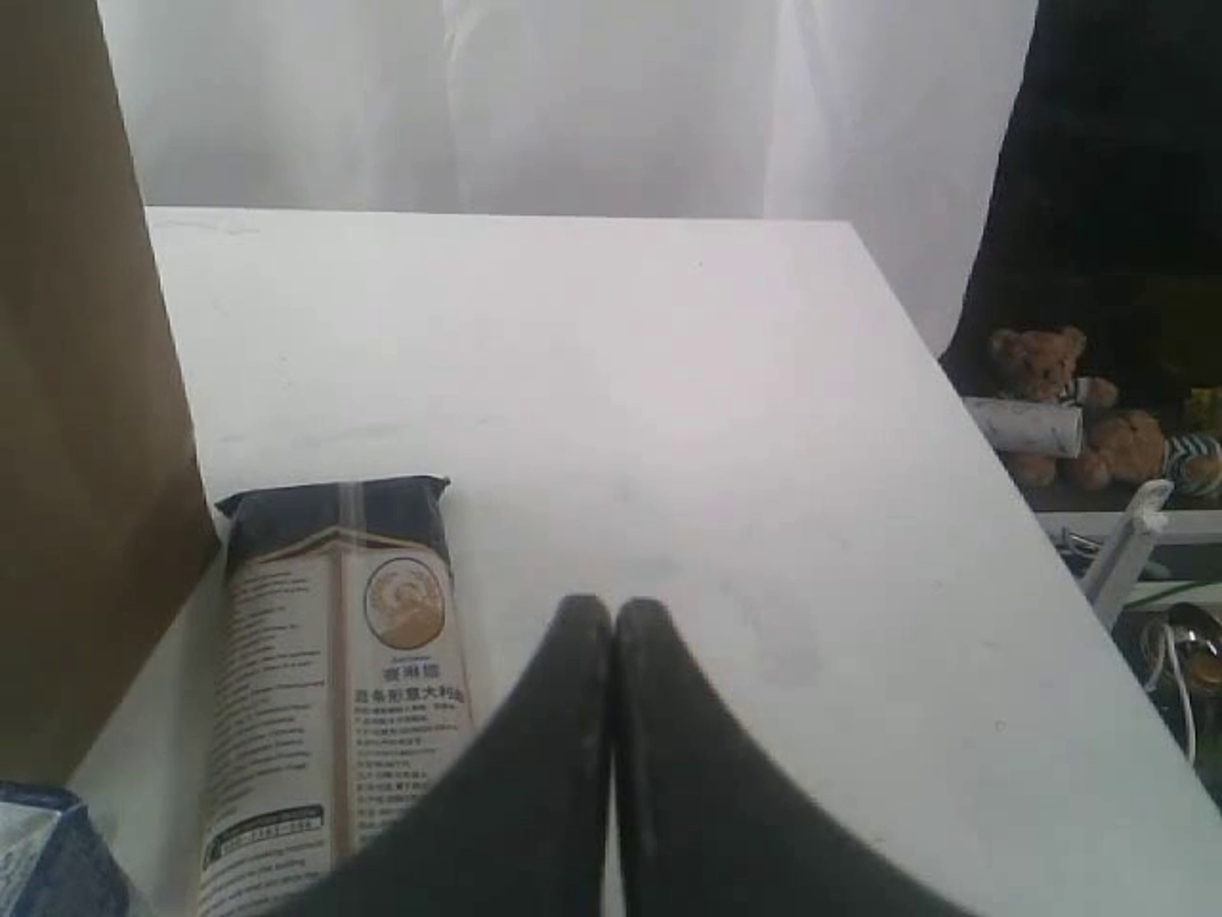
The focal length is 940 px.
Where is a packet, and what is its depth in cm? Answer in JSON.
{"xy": [325, 690], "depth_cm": 32.8}
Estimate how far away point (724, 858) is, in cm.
6.5
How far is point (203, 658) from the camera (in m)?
0.369
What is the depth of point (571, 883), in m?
0.062
